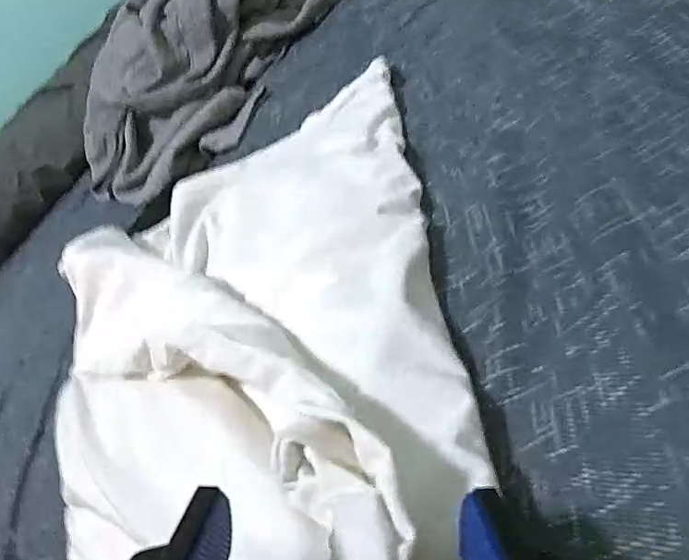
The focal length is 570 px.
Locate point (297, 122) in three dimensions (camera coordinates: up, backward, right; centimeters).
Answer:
(12.3, -43.2, -3.6)

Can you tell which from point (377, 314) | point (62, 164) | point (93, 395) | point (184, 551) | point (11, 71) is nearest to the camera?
point (184, 551)

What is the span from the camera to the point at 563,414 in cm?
14.7

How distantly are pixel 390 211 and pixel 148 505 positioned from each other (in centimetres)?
15.8

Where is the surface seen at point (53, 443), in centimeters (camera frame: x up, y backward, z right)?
(-11.5, -37.2, -21.8)

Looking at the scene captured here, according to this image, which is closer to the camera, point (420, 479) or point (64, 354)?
point (420, 479)

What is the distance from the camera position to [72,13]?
1.031m

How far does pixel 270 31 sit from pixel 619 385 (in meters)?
0.585

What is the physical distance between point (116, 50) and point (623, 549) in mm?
761

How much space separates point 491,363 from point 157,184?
0.423 m

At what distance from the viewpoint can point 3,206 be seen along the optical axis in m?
0.988

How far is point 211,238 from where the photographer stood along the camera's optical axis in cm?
35.6

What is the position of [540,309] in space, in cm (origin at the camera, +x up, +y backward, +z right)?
(-0.8, -17.5, 6.3)

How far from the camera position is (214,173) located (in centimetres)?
39.9

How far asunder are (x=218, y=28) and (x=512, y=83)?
0.443m

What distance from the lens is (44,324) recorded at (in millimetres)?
581

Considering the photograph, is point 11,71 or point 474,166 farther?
point 11,71

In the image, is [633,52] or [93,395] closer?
[633,52]

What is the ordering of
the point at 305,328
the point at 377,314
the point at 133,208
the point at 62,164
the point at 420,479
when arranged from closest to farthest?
the point at 420,479
the point at 377,314
the point at 305,328
the point at 133,208
the point at 62,164

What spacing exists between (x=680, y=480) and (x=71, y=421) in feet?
0.884

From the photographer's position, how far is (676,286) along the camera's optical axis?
14.2 centimetres

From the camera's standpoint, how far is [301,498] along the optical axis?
0.502ft

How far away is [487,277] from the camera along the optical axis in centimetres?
20.0
